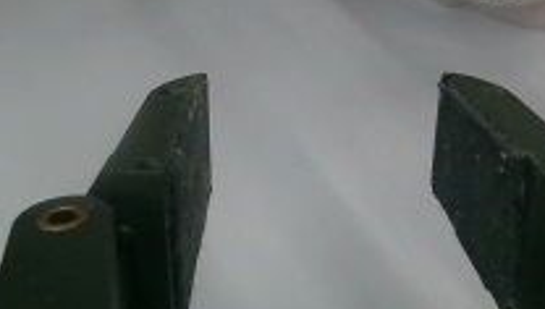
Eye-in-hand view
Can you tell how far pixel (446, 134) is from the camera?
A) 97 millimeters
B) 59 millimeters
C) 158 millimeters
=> A
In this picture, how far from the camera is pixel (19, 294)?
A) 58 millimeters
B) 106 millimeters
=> A
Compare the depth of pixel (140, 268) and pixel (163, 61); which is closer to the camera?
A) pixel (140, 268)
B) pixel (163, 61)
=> A
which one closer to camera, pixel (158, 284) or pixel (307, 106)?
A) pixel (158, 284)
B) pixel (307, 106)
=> A
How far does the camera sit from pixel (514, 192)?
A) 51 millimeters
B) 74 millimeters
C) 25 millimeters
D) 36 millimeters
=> B
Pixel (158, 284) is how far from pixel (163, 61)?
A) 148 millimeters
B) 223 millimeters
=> A
